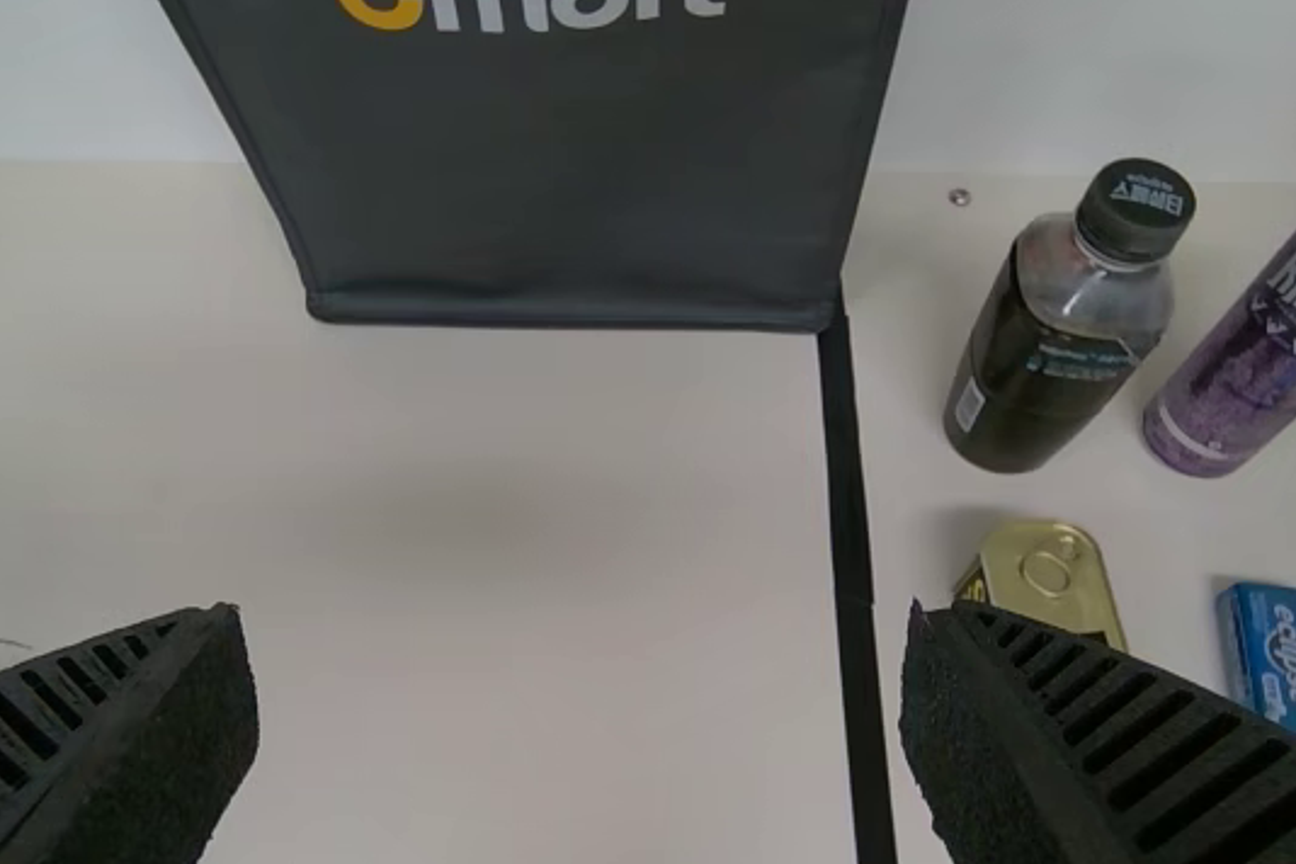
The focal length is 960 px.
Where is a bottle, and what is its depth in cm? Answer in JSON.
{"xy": [1078, 304], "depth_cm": 39.5}
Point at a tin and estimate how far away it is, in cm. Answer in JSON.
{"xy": [1042, 571], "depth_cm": 43.1}
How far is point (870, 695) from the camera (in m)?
0.45
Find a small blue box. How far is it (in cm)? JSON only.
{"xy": [1272, 637], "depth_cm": 44.8}
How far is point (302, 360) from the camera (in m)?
0.53
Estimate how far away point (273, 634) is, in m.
0.46
